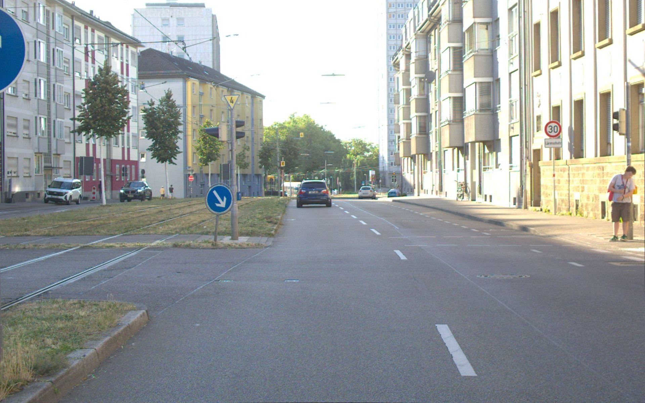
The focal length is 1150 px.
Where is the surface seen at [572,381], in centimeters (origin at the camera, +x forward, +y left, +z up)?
(876, -192, -139)

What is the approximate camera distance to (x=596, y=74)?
1428 inches

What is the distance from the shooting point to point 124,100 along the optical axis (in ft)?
201

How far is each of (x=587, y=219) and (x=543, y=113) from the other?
1051 cm

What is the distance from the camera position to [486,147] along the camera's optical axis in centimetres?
5869

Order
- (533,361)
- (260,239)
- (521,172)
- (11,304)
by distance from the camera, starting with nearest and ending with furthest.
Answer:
(533,361) → (11,304) → (260,239) → (521,172)

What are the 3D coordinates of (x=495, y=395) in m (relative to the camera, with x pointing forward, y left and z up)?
(8.05, -1.22, -1.38)

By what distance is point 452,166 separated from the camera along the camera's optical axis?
241 feet

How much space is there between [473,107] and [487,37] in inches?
390

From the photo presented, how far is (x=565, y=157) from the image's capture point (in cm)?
4120

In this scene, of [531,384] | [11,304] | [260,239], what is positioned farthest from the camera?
[260,239]

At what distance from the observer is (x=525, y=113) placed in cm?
4788

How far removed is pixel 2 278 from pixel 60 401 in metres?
9.44

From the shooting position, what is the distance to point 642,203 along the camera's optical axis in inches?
1030

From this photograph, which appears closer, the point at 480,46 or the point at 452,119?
the point at 480,46

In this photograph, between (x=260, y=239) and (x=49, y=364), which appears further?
(x=260, y=239)

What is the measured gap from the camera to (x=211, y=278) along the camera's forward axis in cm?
1690

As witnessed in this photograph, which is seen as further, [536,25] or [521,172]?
[521,172]

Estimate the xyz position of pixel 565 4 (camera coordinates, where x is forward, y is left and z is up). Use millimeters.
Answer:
(40684, -8652, 6764)

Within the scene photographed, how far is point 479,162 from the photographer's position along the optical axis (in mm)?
61199

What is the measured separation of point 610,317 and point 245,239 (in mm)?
15423

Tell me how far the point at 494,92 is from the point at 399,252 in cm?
3168

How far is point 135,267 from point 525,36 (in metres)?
32.4
